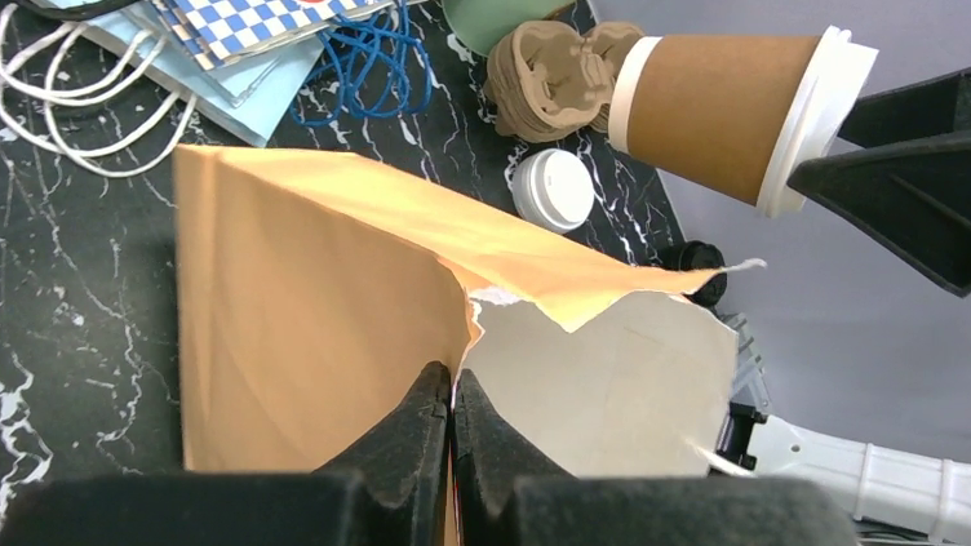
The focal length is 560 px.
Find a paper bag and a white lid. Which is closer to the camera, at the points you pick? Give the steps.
Paper bag: at (360, 275), depth ≈ 17.5 cm
White lid: at (836, 75), depth ≈ 23.4 cm
Comparison: 17.5 < 23.4
Closer to the camera: paper bag
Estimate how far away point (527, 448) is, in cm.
9.0
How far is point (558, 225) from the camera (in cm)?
58.7
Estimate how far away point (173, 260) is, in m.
0.409
